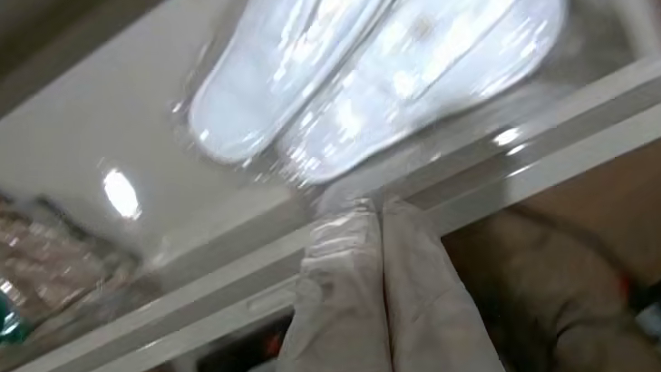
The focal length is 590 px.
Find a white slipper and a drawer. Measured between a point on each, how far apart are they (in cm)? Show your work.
White slipper: at (467, 32), depth ≈ 47.9 cm
Drawer: at (218, 234), depth ≈ 62.1 cm
Gap in the image plane ≈ 28.1 cm
Depth gap = 62.1 − 47.9 = 14.2 cm
Total distance = √(gap in the image plane² + depth gap²) = √(28.1² + 14.2²) = 31.5 cm
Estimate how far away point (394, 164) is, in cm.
52.9
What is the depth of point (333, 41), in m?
0.493
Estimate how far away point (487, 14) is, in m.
0.472
